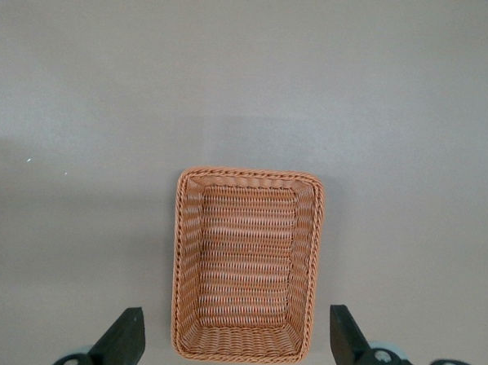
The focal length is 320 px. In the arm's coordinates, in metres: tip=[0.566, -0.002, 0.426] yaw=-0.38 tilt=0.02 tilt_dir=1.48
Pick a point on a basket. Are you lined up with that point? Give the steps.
Basket: at (248, 226)
Spot straight below the gripper: (251, 208)
Offset right in the image ≈ -0.007 m
Offset up in the image ≈ -0.034 m
Image right, in the arm's axes = (cos(yaw), sin(yaw)) = (cos(-0.38), sin(-0.38)) = (0.929, -0.371)
Image up, in the arm's axes = (-sin(yaw), cos(yaw)) = (0.371, 0.929)
Move = offset right * image right + offset up * image up = -0.007 * (0.929, -0.371) + (-0.034) * (0.371, 0.929) = (-0.019, -0.029) m
Target = tip + move = (0.566, -0.002) + (-0.019, -0.029) = (0.547, -0.031) m
Distance to move = sqrt((-0.019)^2 + (-0.029)^2) = 0.035 m
Lined up (within 0.02 m)? 0.035 >= 0.02, so no
